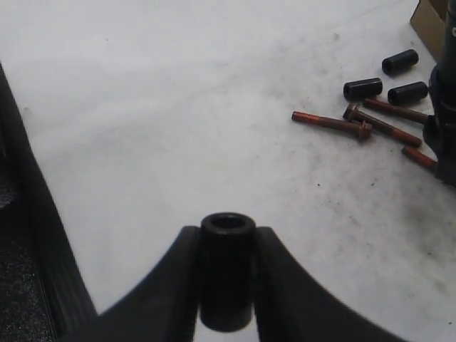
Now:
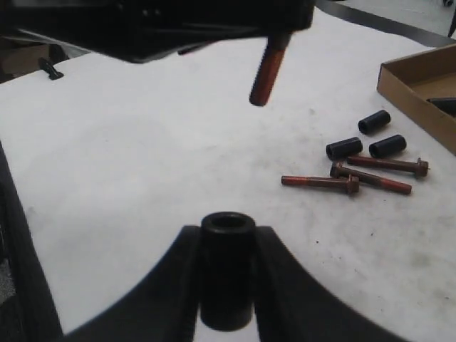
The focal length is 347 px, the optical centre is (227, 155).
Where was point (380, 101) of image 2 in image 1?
[411, 37]
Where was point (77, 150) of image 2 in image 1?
[74, 46]
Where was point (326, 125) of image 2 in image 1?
[348, 57]
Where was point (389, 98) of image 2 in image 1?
[421, 35]
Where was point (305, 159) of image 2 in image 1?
[320, 94]
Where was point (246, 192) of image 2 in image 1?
[255, 123]
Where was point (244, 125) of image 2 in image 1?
[259, 42]
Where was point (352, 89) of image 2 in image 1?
[383, 15]
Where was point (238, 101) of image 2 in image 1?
[256, 11]
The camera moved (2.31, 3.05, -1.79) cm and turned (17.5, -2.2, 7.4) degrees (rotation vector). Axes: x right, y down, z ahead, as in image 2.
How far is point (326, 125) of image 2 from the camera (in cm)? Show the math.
Same point in image 1: (348, 57)
Lens distortion: small
Corrected for the turn = (348, 57) rotated by (-17.5, 2.2, -7.4) degrees = (351, 150)
Parallax in x = 351 - 326 = 25 px
Pixels from centre = 351 - 227 = 124 px
Depth = (focal length · move right - pixels from centre · move ahead) / parallax = (347 · 2.31 - 124 · (-1.79)) / 25 = (801.57 - (-221.96)) / 25 = 1023.53 / 25 = 40.9 cm
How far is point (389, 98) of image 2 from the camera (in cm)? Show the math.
Same point in image 1: (421, 35)
Lens distortion: small
Corrected for the turn = (421, 35) rotated by (-17.5, 2.2, -7.4) degrees = (416, 121)
Parallax in x = 416 - 389 = 27 px
Pixels from centre = 416 - 227 = 189 px
Depth = (focal length · move right - pixels from centre · move ahead) / parallax = (347 · 2.31 - 189 · (-1.79)) / 27 = (801.57 - (-338.31)) / 27 = 1139.88 / 27 = 42.2 cm
